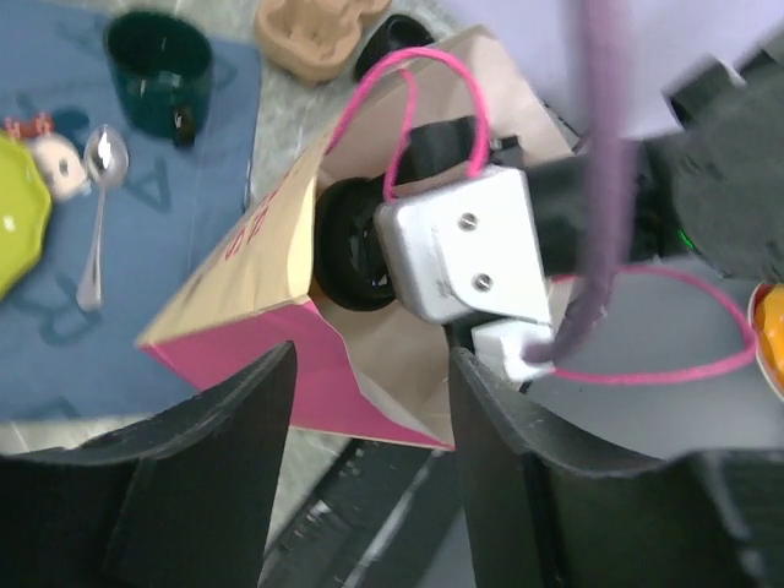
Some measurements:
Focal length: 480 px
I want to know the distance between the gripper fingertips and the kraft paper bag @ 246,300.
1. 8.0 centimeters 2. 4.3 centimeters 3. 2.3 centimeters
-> 1
